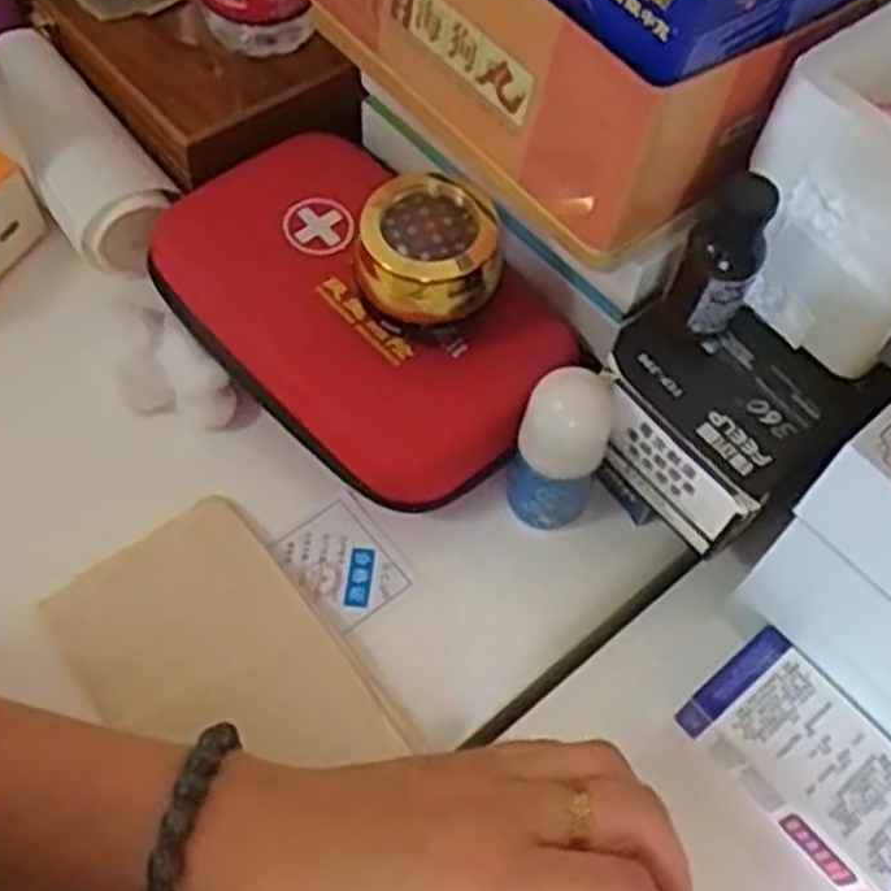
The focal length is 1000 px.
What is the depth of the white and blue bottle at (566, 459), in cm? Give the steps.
Edge pixels: (586, 367), (531, 529)
Real span: about 7.6 cm
Apparent span = sqrt((586 - 531)^2 + (529 - 367)^2) = 171 px
Depth = focal length * real span / apparent span = 1000 * 7.6 / 171 = 44.4 cm
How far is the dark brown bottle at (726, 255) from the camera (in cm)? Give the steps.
Edge pixels: (762, 176), (684, 331)
Real span: about 7.0 cm
Apparent span = sqrt((762 - 684)^2 + (331 - 176)^2) = 174 px
Depth = focal length * real span / apparent span = 1000 * 7.0 / 174 = 40.2 cm
